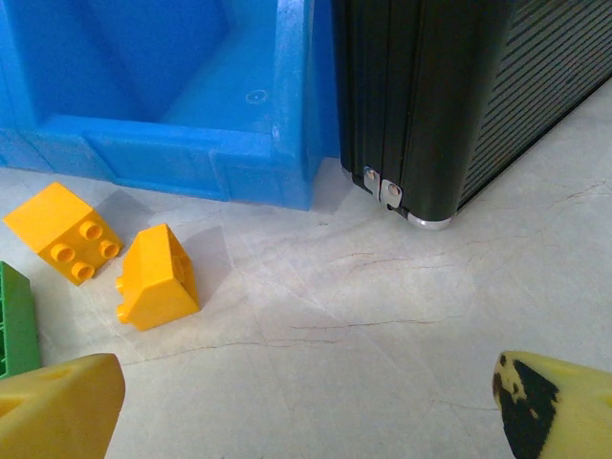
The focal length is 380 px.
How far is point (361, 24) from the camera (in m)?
0.12
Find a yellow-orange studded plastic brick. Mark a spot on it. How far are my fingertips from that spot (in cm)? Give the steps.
Where the fingertips would meet: pixel (307, 372), depth ≈ 9.3 cm
Yellow-orange studded plastic brick: pixel (156, 284), depth ≈ 15.2 cm
Ahead = object depth - fingertip depth = 15.2 - 9.3 = 5.9 cm
Right of the fingertips ≈ -6.0 cm
Down from the fingertips ≈ -1.3 cm
Total distance = sqrt(ahead^2 + right^2 + down^2) = sqrt(5.9^2 + (-6.0)^2 + (-1.3)^2) = 8.5 cm
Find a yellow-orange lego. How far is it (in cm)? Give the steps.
Pixel: (55, 222)
Opposite edges: (31, 199), (100, 265)
Apparent span = sqrt((100 - 31)^2 + (265 - 199)^2) = 95 px
Actual span ≈ 4.8 cm
Depth = focal length * actual span / apparent span = 380 * 4.8 / 95 = 19.2 cm
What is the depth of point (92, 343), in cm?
17.3
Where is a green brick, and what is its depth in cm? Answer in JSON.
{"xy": [20, 354], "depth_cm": 15.7}
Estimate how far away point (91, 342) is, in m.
0.17
